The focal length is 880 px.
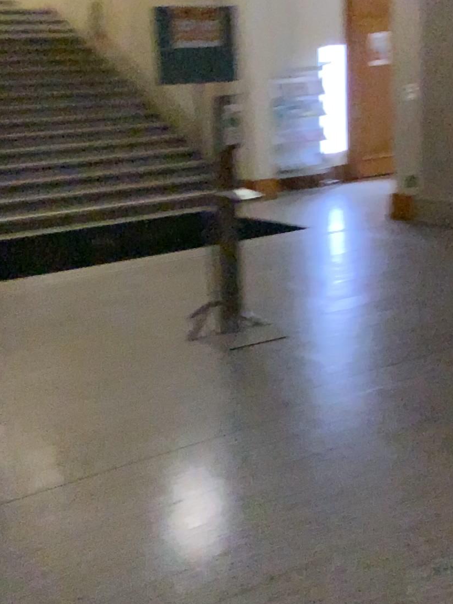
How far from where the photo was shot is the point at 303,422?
12.2ft

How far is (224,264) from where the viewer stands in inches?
197

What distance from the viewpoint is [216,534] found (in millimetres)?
2835

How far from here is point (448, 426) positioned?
11.8 ft

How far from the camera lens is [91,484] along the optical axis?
3.25 m

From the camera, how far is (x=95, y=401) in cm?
413

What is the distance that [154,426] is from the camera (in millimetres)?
3787

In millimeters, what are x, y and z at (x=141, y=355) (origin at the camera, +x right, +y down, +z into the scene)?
(-461, 293, 4777)

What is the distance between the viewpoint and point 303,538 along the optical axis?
110 inches

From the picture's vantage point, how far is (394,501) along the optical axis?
300 cm
